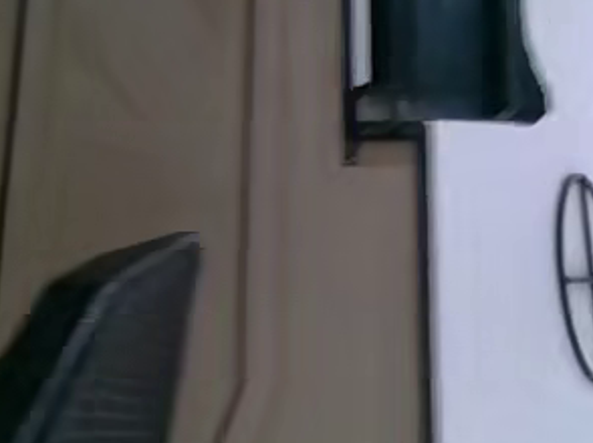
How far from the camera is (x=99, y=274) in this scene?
0.258ft

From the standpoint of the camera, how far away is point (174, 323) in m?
0.095

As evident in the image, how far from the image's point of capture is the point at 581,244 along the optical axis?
1.675 ft

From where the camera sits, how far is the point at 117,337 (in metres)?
0.075

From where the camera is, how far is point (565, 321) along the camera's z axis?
473 millimetres

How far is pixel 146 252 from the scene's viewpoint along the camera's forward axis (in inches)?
3.47

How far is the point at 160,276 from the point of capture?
0.089 meters

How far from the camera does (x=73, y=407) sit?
0.216 feet
